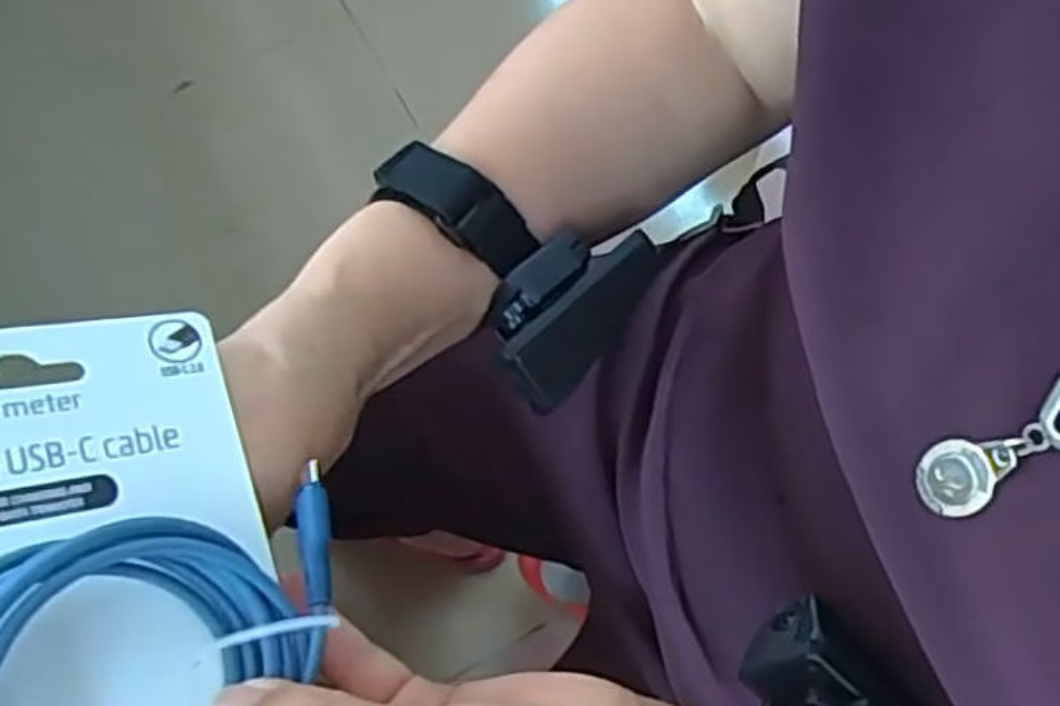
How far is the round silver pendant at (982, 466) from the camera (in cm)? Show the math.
Opposite edges: (914, 473), (1051, 446)
Real span ≈ 3.3 cm
Apparent span = √((1051 − 914)² + (473 − 446)²) = 140 px
Focal length ≈ 940 px
Depth = focal length × real span ÷ apparent span = 940 × 3.3 ÷ 140 = 22.2 cm
